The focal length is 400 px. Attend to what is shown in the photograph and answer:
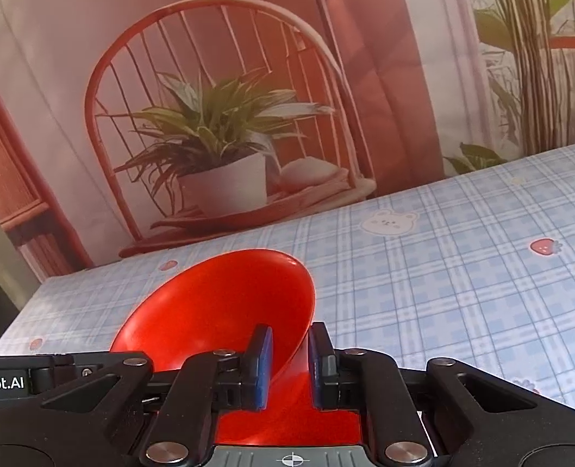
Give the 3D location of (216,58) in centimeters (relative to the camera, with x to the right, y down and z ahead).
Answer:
(-10.0, -24.5, 52.7)

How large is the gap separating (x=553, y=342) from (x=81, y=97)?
2.226ft

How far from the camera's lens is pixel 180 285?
0.686 feet

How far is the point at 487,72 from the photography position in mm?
506

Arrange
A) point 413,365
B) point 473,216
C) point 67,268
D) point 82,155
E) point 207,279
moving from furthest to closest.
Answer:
1. point 67,268
2. point 82,155
3. point 473,216
4. point 413,365
5. point 207,279

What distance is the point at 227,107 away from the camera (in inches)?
22.27

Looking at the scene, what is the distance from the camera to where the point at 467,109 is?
1.783ft

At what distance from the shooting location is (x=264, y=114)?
0.570 m

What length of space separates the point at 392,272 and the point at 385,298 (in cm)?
3.6

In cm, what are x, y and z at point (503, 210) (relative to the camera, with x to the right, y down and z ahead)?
(22.6, -2.4, 38.3)

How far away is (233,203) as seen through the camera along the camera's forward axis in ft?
2.119

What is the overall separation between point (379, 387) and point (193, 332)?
0.480 ft

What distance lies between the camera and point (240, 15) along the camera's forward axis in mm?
491

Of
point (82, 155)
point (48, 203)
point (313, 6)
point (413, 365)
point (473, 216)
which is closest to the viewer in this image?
point (413, 365)

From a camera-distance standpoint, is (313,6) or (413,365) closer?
(413,365)

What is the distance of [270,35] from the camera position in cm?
50.7

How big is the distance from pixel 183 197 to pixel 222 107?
168 millimetres

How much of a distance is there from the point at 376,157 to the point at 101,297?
0.457 meters

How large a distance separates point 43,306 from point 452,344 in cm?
60.2

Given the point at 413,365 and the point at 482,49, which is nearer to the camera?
the point at 413,365

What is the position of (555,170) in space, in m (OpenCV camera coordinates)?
(0.322, -0.077, 0.408)

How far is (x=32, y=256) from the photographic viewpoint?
0.739m

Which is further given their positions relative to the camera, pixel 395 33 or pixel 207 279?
pixel 395 33
